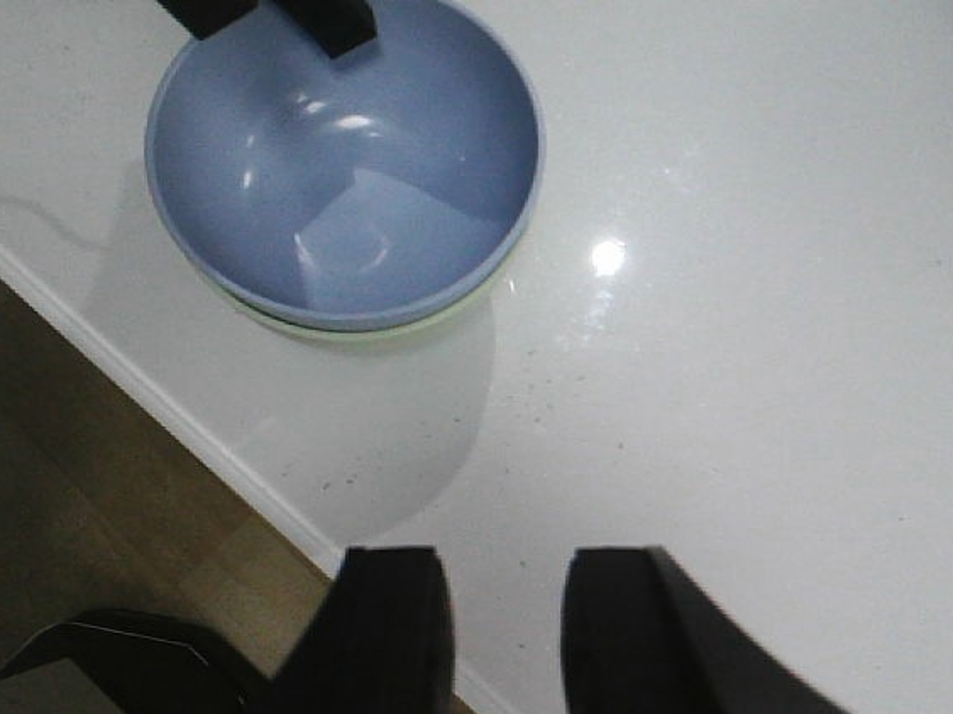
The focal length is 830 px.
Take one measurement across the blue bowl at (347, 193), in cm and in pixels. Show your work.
Physical span ≈ 13.3 cm
Opposite edges: (148, 165), (539, 165)
Span in pixels = 539 - 148 = 391 px
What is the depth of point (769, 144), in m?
0.396
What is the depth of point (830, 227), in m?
0.378
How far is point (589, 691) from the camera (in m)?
0.088
